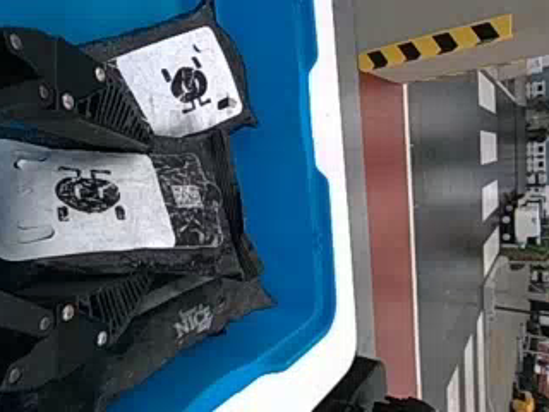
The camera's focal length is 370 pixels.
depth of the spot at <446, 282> 4.14 m.
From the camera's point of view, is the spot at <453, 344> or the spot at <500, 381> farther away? The spot at <500, 381>.
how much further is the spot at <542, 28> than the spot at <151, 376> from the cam 1.56 m.
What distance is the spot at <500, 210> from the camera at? 7.57 m.
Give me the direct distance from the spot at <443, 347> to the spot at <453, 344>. 0.46 m.
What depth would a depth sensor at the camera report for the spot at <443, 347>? 3.95 m.
